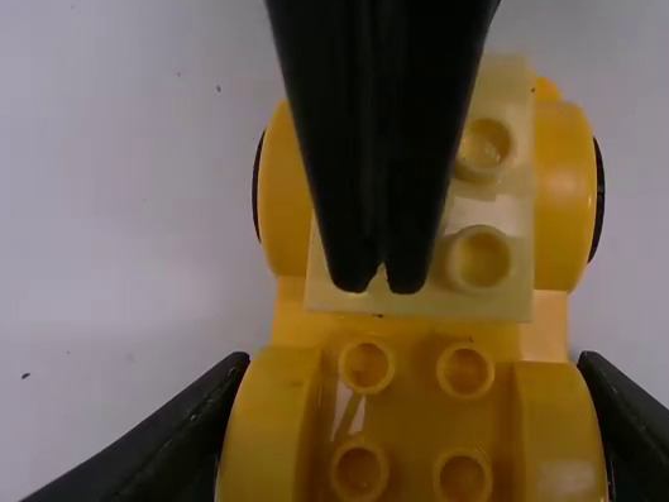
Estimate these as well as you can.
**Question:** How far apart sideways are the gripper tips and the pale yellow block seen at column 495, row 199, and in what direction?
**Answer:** 0.5 in to the right or so.

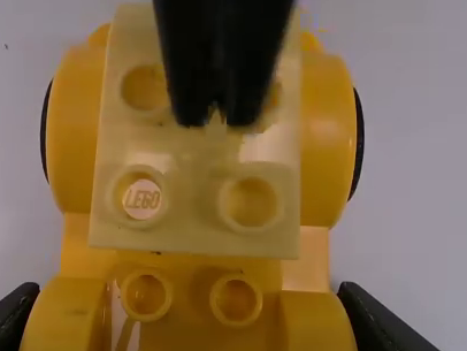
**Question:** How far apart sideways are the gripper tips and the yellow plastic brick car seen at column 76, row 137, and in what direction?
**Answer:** 0.7 in to the left or so.

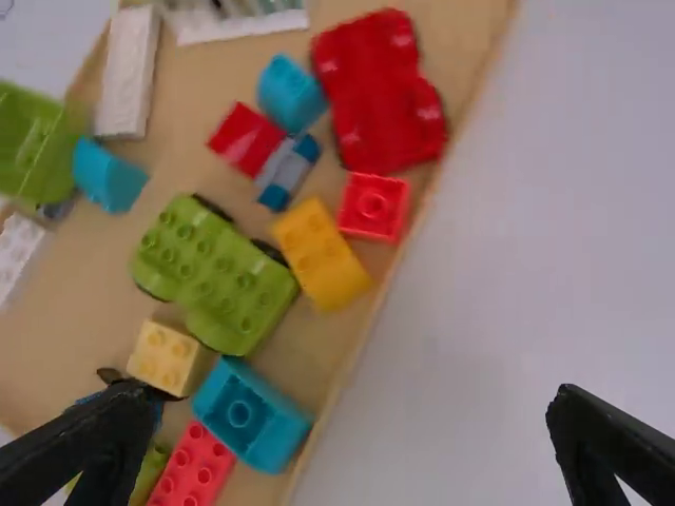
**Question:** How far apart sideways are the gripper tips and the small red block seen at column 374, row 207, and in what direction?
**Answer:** 0.6 in to the right or so.

